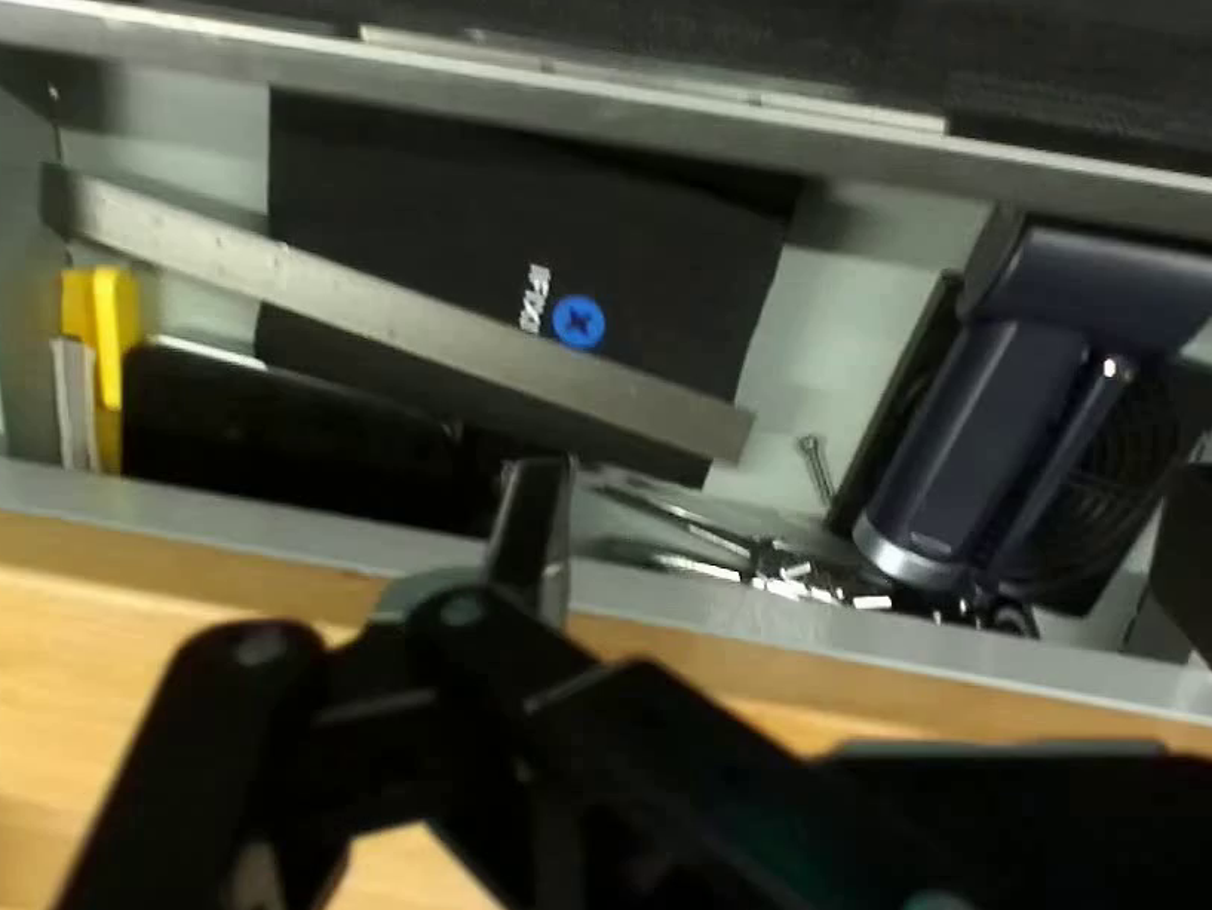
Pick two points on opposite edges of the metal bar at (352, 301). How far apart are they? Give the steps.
Physical size ≈ 30.9 cm
Edges: (53, 195), (745, 440)
Apparent size = √((745 − 53)² + (440 − 195)²) = 734 px
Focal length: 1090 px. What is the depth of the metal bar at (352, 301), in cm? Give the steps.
Distance = focal length × physical size / apparent size = 1090 × 30.9 / 734 = 45.9 cm
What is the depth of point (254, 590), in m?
0.39
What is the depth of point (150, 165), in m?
0.47
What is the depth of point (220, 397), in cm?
49.2
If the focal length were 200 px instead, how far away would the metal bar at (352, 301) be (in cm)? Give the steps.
Distance = focal length × physical size / apparent size = 200 × 30.9 / 734 = 8.4 cm
